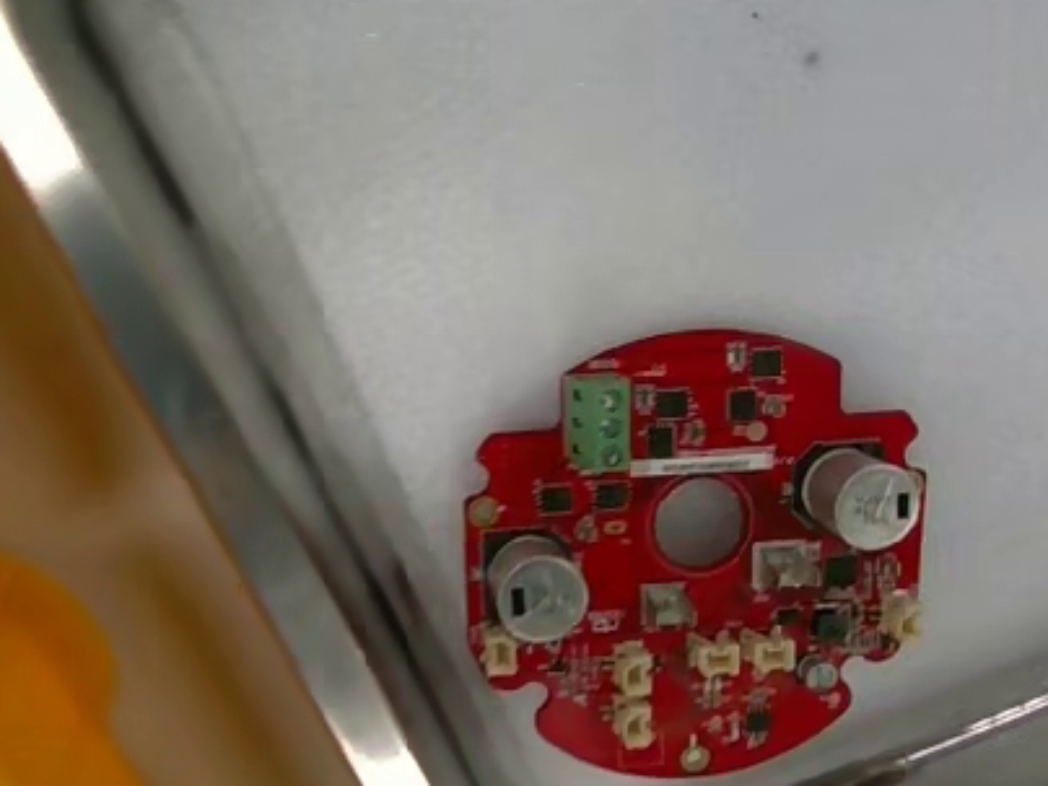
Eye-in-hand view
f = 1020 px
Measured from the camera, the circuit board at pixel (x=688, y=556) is 19.9 cm away.
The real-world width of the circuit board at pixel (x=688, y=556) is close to 9.0 cm.
